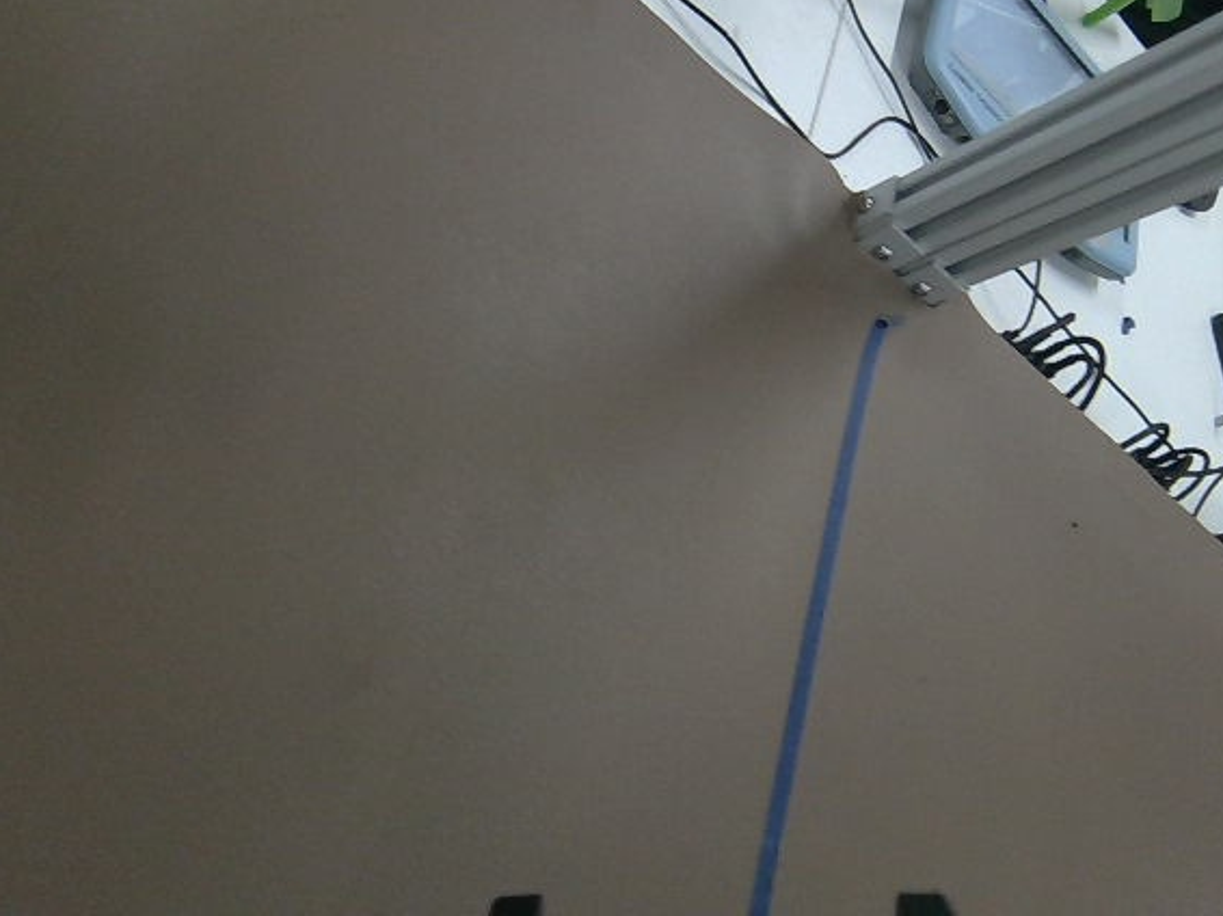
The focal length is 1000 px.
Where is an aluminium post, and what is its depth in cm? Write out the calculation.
Pixel: (1083, 163)
Endpoints: (1091, 81), (1157, 210)
Size in the image = sqrt((1157 - 1091)^2 + (210 - 81)^2) = 145 px
Physical size ≈ 6.3 cm
Depth = focal length * physical size / size in the image = 1000 * 6.3 / 145 = 43.4 cm
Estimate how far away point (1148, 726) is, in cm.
56.7
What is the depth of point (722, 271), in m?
0.44
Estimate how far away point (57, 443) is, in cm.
25.6
